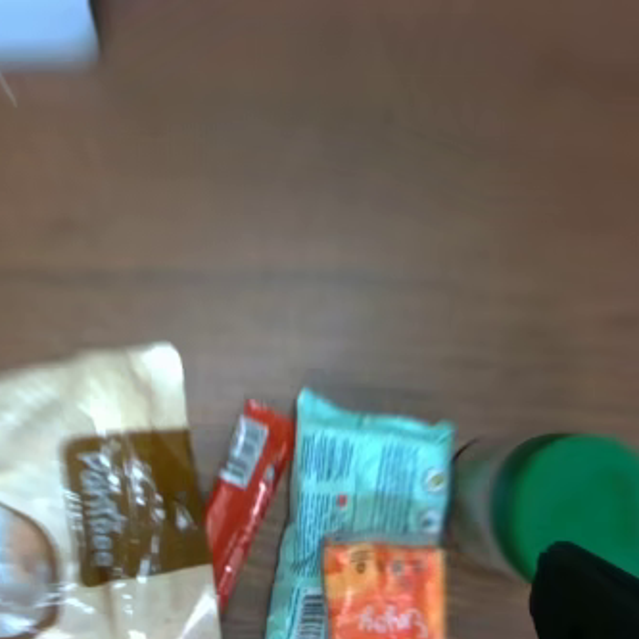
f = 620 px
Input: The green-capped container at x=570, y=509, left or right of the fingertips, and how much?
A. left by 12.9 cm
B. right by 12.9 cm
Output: B.
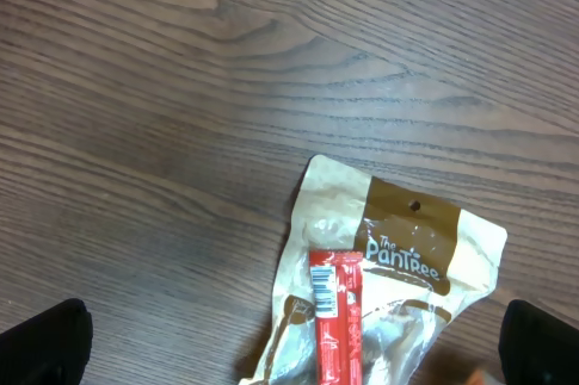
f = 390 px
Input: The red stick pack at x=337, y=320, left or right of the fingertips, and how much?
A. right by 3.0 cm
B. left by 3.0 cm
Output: A.
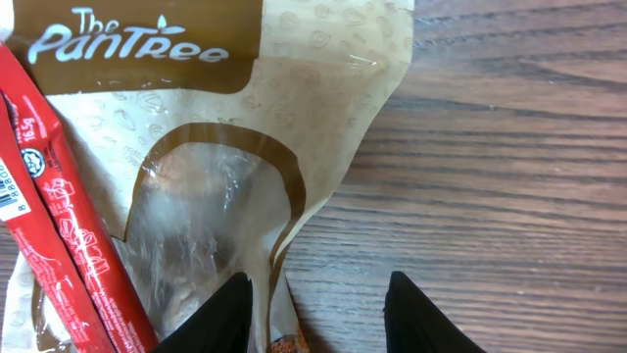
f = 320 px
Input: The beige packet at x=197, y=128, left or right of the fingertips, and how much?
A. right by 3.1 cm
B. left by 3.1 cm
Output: B.
